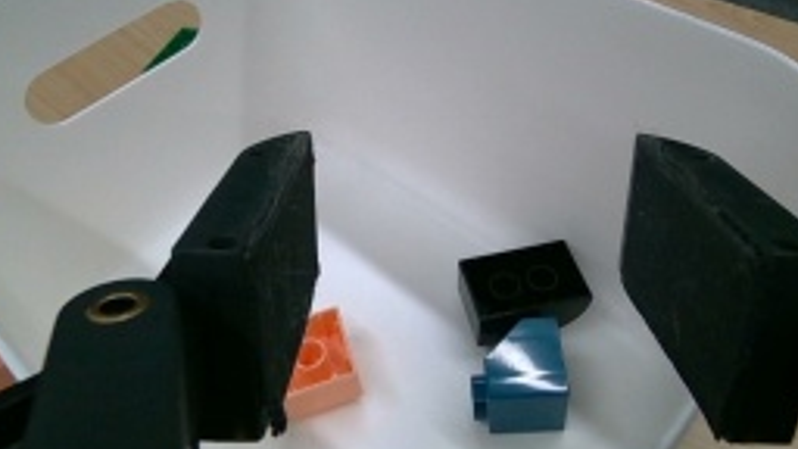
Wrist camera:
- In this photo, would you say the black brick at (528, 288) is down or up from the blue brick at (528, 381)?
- up
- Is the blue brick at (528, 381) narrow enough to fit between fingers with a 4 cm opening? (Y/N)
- Y
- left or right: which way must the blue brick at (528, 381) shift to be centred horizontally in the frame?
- left
